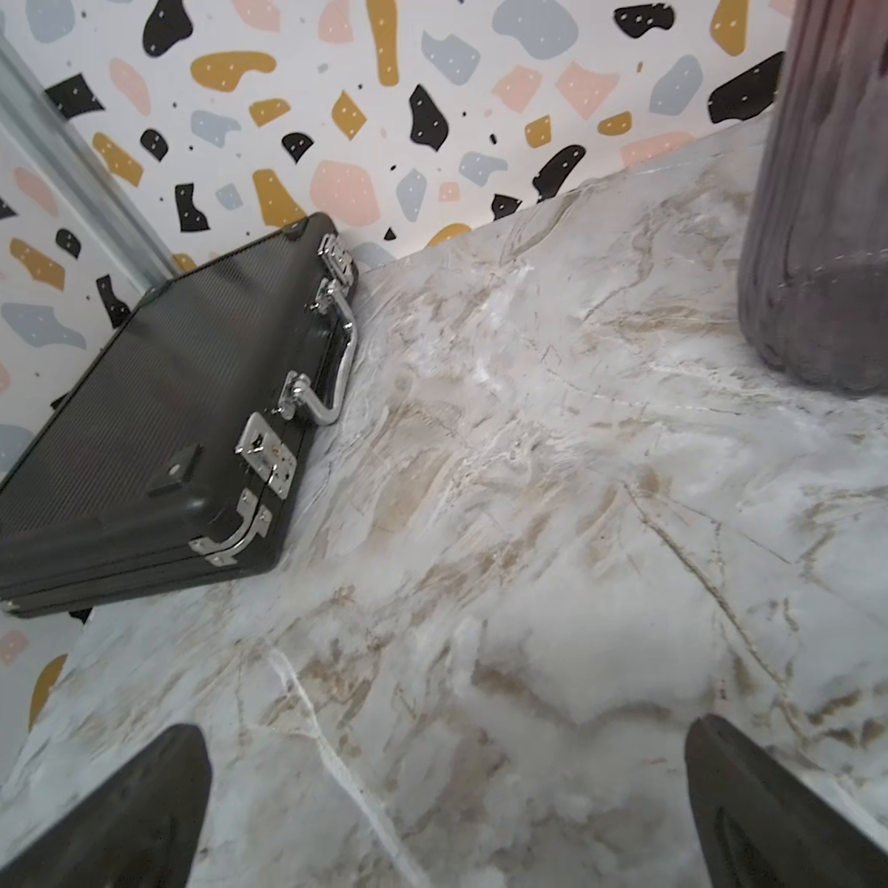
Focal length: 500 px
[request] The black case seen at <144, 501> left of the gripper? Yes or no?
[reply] yes
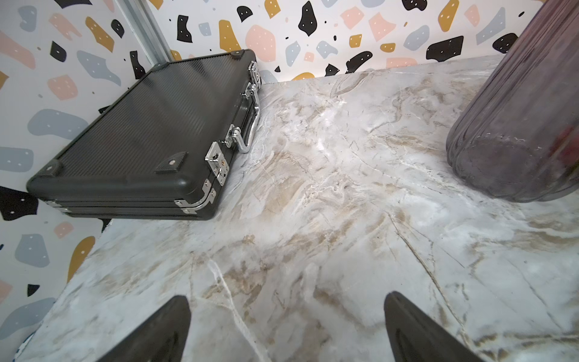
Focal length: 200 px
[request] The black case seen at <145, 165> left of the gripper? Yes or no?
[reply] yes
